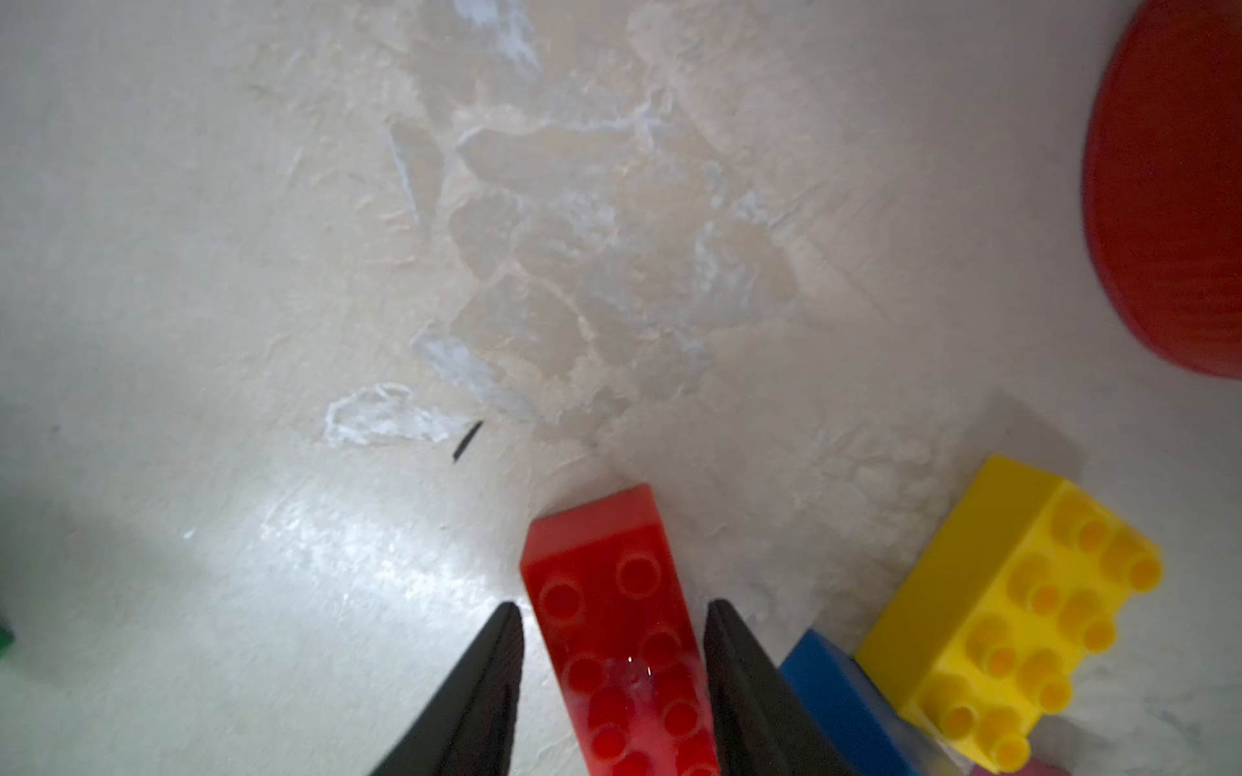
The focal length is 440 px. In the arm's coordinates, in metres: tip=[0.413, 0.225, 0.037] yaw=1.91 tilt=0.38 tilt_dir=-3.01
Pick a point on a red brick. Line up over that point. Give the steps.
Red brick: at (620, 639)
Going straight down, the gripper lands at: (617, 633)
Error right in the image ≈ 0.000 m
Error up in the image ≈ 0.002 m
Image right, in the arm's axes = (cos(yaw), sin(yaw)) = (cos(1.91), sin(1.91)) = (-0.333, 0.943)
Image up, in the arm's axes = (-sin(yaw), cos(yaw)) = (-0.943, -0.333)
Move = error right * image right + error up * image up = 0.000 * (-0.333, 0.943) + 0.002 * (-0.943, -0.333) = (-0.002, -0.001) m
Target = tip + move = (0.413, 0.225) + (-0.002, -0.001) = (0.411, 0.224) m
Distance to move = sqrt((-0.002)^2 + (-0.001)^2) = 0.002 m
Lined up to begin with (within 0.02 m)? 0.002 < 0.02, so yes
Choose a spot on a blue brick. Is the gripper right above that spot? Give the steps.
Blue brick: at (825, 692)
Going straight down, the gripper lands at: (617, 633)
Error right in the image ≈ 0.052 m
Error up in the image ≈ -0.019 m
Image right, in the arm's axes = (cos(yaw), sin(yaw)) = (cos(1.91), sin(1.91)) = (-0.333, 0.943)
Image up, in the arm's axes = (-sin(yaw), cos(yaw)) = (-0.943, -0.333)
Move = error right * image right + error up * image up = 0.052 * (-0.333, 0.943) + (-0.019) * (-0.943, -0.333) = (0.001, 0.055) m
Target = tip + move = (0.413, 0.225) + (0.001, 0.055) = (0.414, 0.280) m
Distance to move = sqrt(0.001^2 + 0.055^2) = 0.055 m
Lined up (within 0.02 m)? 0.055 >= 0.02, so no
